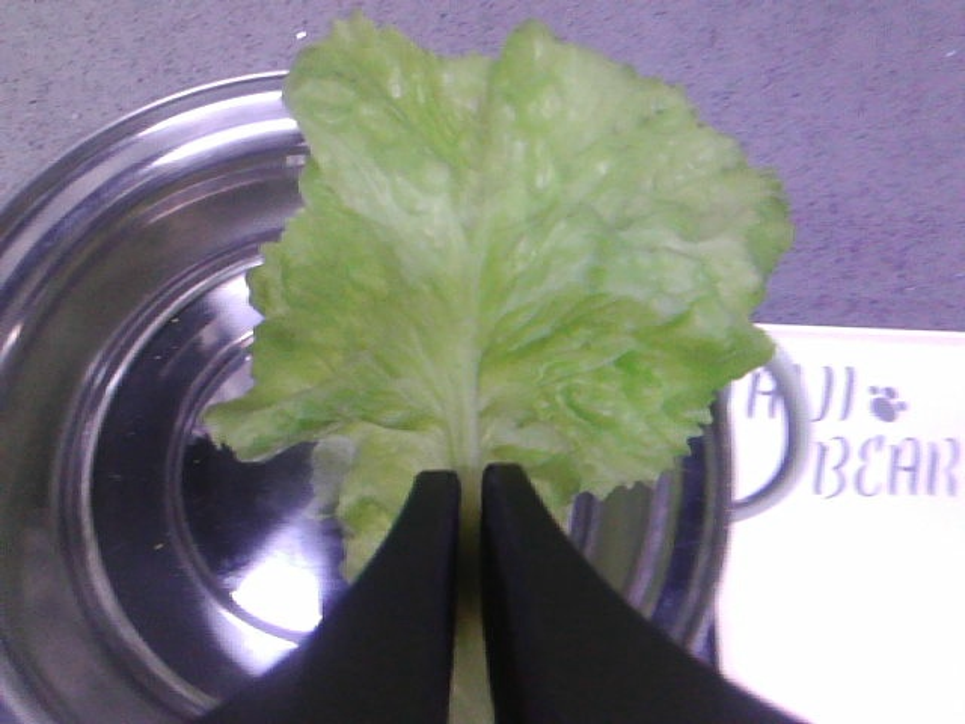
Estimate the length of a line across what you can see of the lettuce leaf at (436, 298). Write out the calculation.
Actual span ~ 9.9 cm
Edges: (264, 255), (742, 374)
Span in pixels = sqrt((742 - 264)**2 + (374 - 255)**2) = 493 px
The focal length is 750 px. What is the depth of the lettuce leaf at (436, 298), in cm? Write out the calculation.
Distance from the camera = focal length * actual span / span in pixels = 750 * 9.9 / 493 = 15.1 cm
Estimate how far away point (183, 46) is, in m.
0.403
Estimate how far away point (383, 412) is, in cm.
14.7
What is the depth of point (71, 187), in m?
0.236
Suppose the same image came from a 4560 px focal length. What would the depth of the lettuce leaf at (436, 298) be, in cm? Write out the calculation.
Distance from the camera = focal length * actual span / span in pixels = 4560 * 9.9 / 493 = 91.6 cm
